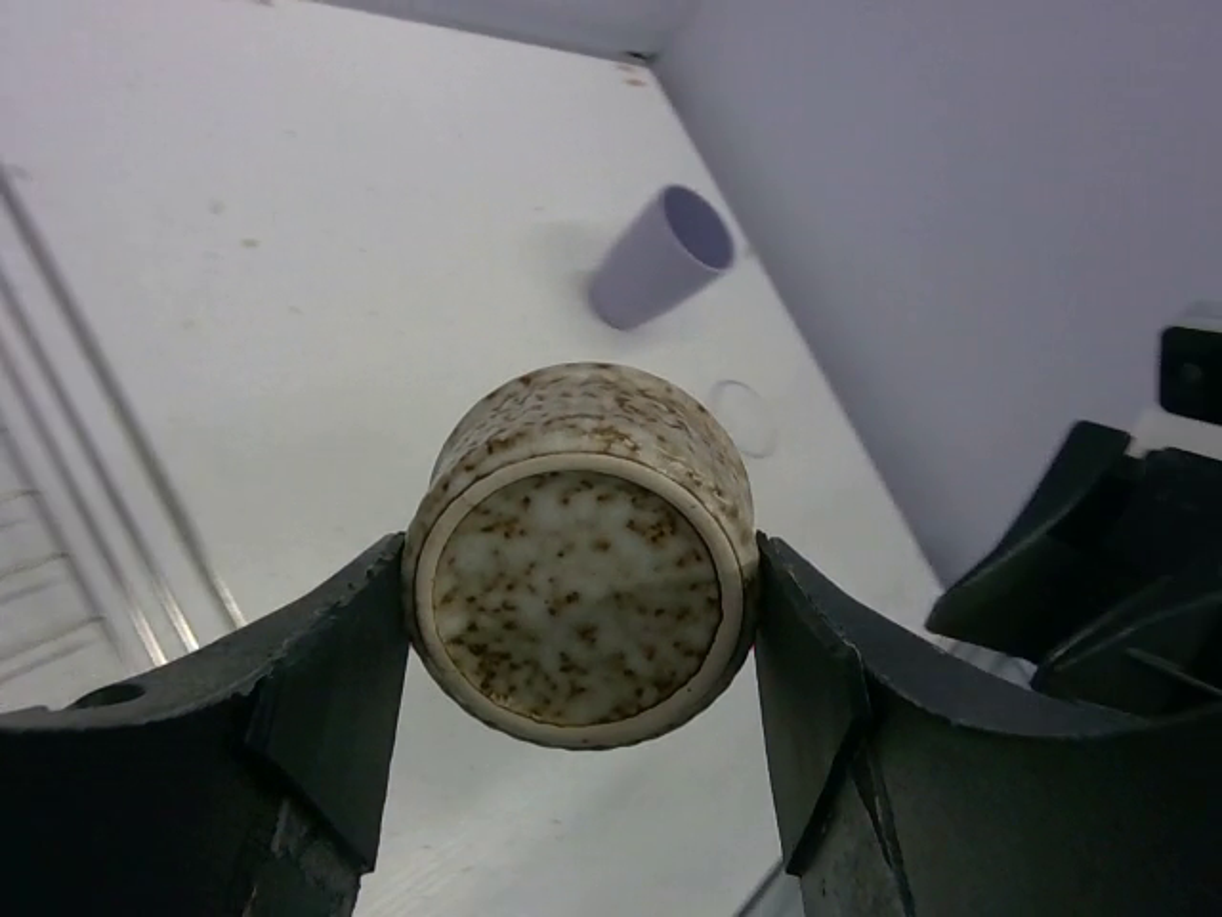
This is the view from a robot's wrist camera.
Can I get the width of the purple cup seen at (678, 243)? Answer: 6.9 cm
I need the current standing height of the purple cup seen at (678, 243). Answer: 10.6 cm
